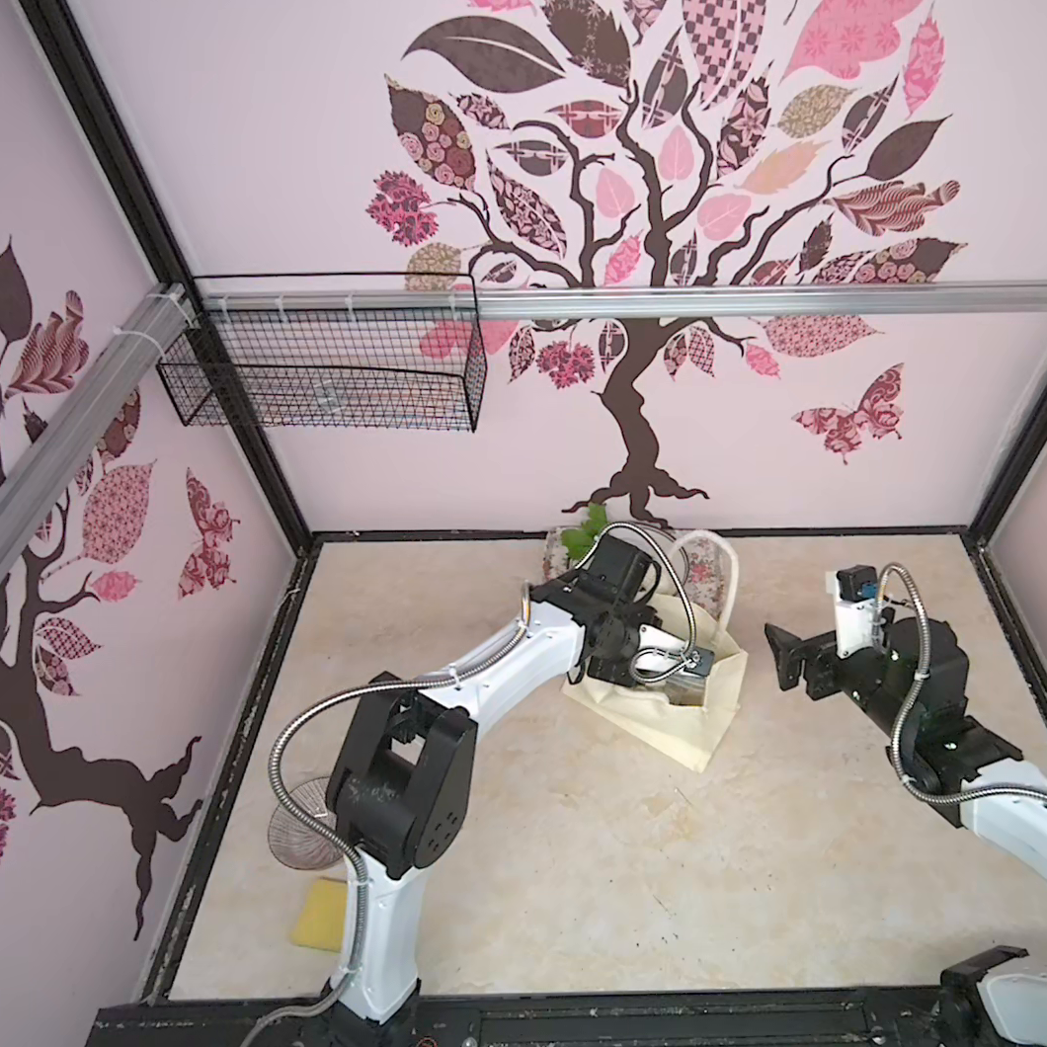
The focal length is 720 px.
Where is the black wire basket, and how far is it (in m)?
(253, 362), 0.977 m
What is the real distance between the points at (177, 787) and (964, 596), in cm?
117.8
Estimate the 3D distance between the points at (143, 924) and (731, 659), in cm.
77.4
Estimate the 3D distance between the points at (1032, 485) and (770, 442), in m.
0.42
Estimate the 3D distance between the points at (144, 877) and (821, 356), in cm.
111.7
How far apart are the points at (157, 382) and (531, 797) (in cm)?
67.2
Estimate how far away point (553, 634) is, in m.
0.65
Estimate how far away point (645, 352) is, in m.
1.03
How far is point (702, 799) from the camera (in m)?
0.93
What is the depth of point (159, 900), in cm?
87.3
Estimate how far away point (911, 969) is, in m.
0.81
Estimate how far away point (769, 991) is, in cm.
77.2
